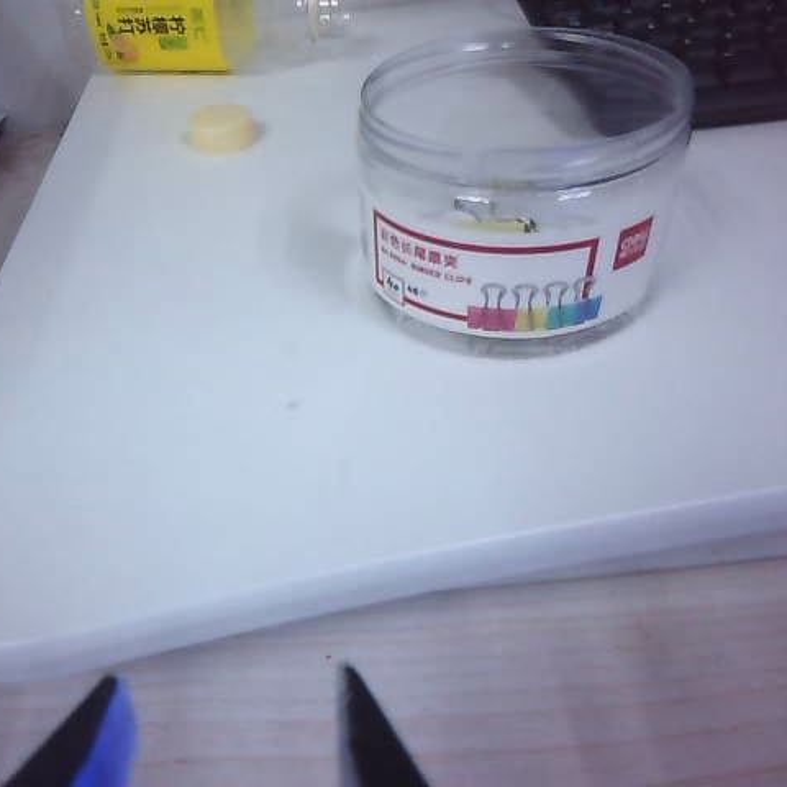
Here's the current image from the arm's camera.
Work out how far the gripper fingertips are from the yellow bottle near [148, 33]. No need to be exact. That's about 43 centimeters.
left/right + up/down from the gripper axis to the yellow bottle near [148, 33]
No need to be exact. Go 9 centimeters left and 5 centimeters up.
